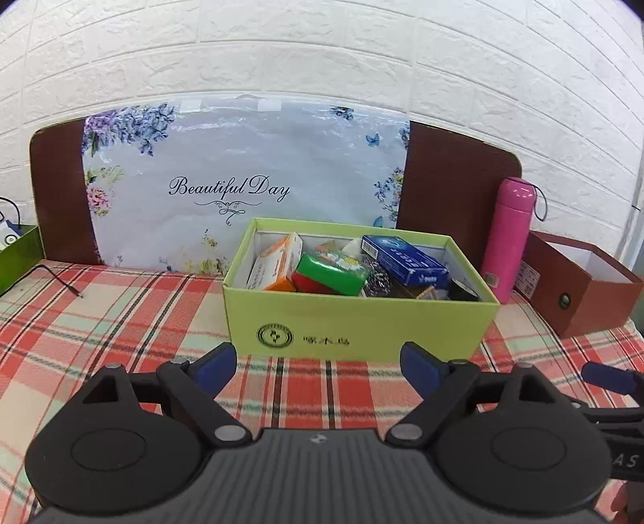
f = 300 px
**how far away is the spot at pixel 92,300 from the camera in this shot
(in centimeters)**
Around 33.9 centimeters.

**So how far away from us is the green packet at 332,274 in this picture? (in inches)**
10.7 inches, roughly.

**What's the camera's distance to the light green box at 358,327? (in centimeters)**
Roughly 28.3 centimeters from the viewpoint.

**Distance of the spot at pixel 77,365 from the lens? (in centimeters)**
Depth: 24.3 centimeters.

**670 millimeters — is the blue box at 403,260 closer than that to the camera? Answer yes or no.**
yes

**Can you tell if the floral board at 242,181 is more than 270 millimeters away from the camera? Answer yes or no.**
yes

